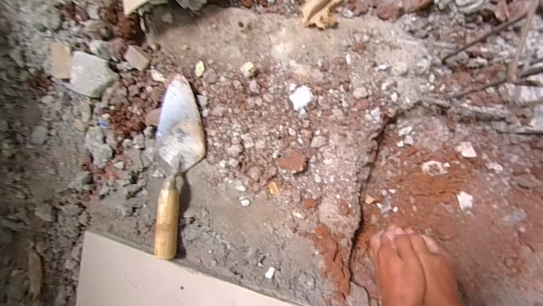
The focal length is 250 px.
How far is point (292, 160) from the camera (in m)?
0.399
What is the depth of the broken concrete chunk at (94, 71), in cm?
48.0
